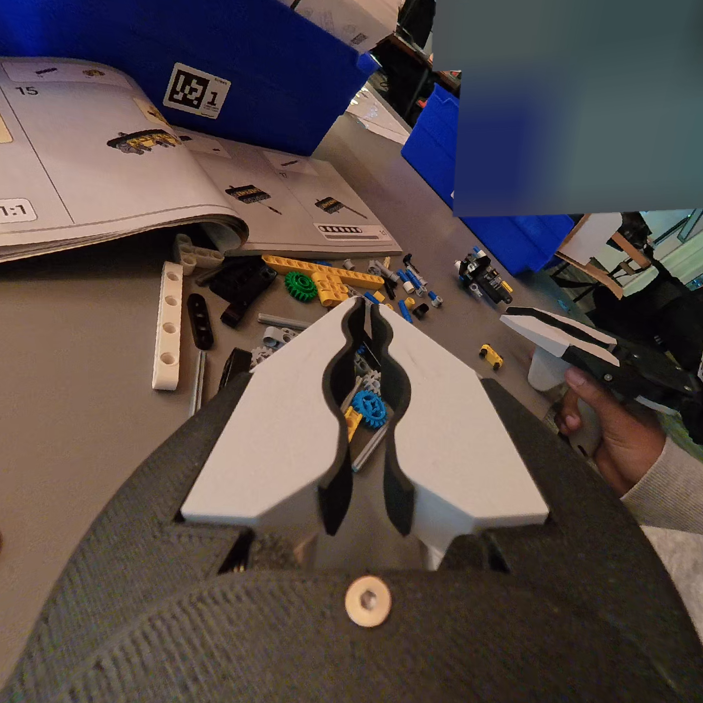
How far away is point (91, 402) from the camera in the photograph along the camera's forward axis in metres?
0.14

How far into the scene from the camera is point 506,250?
52.6cm

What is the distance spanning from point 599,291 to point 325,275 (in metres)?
2.42

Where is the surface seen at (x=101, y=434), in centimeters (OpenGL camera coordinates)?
(-8.5, -2.8, -13.8)

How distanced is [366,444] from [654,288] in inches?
103.11

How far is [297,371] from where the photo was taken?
98 millimetres

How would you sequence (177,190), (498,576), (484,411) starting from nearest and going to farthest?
1. (498,576)
2. (484,411)
3. (177,190)

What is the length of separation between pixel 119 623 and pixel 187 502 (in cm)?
1.8

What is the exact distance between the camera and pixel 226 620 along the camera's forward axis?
5.0cm

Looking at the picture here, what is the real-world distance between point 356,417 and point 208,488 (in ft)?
0.42

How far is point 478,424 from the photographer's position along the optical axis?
81 mm

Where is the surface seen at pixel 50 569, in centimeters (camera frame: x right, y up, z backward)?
(-8.1, -5.9, -11.2)

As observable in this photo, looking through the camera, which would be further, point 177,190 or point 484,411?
point 177,190

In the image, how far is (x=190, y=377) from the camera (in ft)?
0.55

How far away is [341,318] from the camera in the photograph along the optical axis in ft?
0.39

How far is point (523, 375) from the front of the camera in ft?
1.17

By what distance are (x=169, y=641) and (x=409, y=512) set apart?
0.04 meters

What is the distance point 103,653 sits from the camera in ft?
0.16

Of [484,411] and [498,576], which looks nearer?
[498,576]

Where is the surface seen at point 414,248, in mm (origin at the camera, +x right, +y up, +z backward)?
(67, 108, -393)

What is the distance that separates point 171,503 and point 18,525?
7.9cm

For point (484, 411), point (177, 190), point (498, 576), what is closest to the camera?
point (498, 576)
